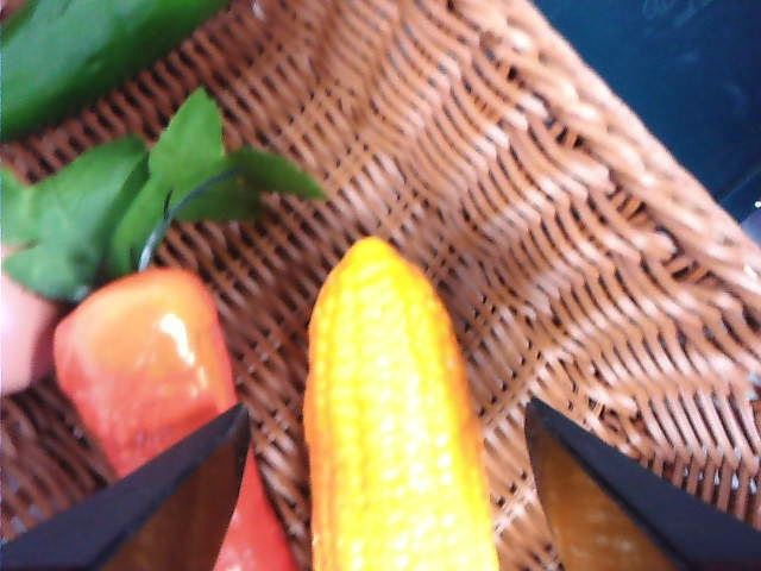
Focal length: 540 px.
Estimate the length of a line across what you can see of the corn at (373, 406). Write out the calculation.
Real size ≈ 4.4 cm
Edges: (304, 411), (471, 401)
Size in pixels = √((471 - 304)² + (411 - 401)²) = 167 px
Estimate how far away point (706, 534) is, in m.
0.07
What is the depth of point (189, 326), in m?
0.13
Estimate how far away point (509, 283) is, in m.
0.17
